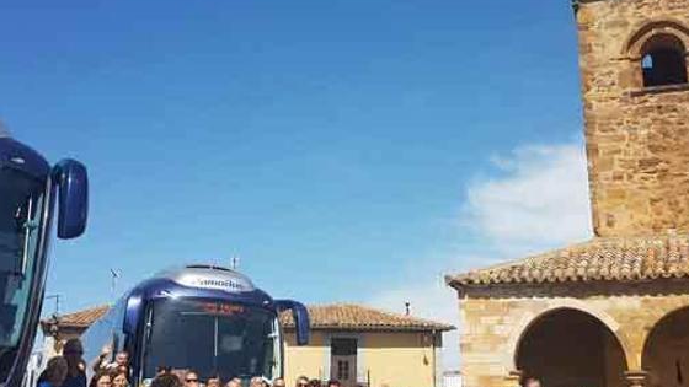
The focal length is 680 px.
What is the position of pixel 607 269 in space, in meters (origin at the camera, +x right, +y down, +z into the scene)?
(5.08, 1.48, 12.96)

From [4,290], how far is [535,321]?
402 inches

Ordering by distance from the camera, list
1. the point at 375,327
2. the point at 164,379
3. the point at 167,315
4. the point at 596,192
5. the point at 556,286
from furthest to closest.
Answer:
the point at 375,327 → the point at 596,192 → the point at 556,286 → the point at 167,315 → the point at 164,379

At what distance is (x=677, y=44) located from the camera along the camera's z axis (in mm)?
16349

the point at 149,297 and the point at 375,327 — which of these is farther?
the point at 375,327

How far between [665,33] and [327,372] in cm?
1726

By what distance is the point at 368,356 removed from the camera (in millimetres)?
27253

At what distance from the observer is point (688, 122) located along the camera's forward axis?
51.1 feet

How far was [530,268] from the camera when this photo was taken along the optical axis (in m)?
13.6

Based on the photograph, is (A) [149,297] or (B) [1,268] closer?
(B) [1,268]

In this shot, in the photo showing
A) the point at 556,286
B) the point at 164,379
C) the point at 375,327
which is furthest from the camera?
the point at 375,327

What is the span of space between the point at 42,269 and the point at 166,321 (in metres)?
4.57

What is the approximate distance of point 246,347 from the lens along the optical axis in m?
10.3

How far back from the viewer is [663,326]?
536 inches

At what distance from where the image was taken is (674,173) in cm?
1541

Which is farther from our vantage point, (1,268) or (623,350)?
(623,350)

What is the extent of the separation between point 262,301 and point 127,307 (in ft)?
6.47

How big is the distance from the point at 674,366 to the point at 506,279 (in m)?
4.01

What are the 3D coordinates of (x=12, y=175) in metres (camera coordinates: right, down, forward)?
(-2.61, -0.15, 5.54)

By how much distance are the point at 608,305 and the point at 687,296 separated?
139 centimetres

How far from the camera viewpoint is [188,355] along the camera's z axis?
32.2 feet

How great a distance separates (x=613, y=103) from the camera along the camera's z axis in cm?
1625

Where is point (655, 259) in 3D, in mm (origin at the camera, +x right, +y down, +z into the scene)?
(6187, 1325, 13301)
